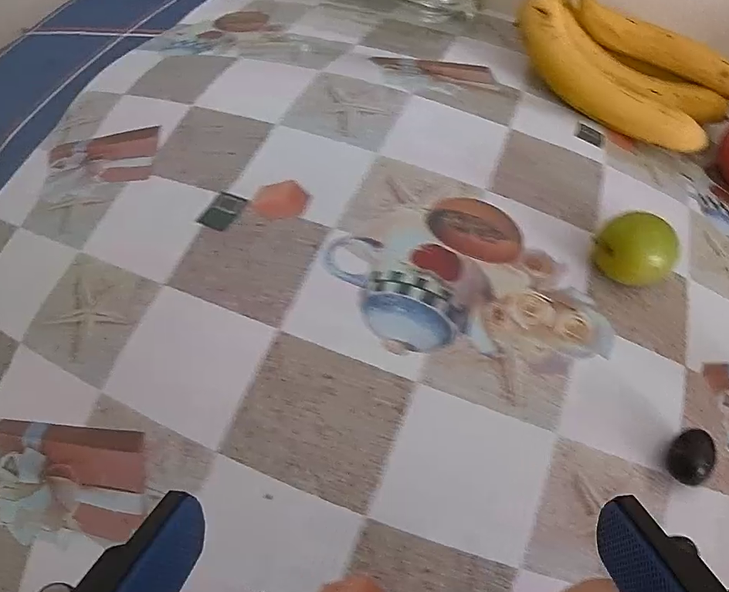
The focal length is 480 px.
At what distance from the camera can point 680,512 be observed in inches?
6.63

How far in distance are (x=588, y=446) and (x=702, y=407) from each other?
77 mm

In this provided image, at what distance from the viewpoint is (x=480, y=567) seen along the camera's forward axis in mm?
160

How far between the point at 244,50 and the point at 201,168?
13.4 cm

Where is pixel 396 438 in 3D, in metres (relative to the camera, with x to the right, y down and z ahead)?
(0.013, 0.058, 0.188)

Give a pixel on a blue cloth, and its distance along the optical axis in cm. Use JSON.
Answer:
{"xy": [141, 5], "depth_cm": 40.8}

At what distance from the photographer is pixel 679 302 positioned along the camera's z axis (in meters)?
0.23

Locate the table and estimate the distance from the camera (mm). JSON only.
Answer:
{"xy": [310, 444], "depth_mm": 186}

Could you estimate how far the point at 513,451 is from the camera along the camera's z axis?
0.608 ft

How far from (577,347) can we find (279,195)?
0.17 m

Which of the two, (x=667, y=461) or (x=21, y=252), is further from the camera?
(x=21, y=252)

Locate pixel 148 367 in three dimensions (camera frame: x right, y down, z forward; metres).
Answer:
(-0.100, 0.031, 0.201)

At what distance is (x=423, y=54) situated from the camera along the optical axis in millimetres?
337

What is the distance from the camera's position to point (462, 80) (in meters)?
0.31

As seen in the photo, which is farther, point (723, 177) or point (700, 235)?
point (723, 177)

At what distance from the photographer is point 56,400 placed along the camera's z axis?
0.625 ft

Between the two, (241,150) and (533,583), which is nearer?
(533,583)

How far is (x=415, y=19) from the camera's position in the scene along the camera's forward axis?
373mm

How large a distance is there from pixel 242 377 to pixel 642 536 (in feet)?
0.55
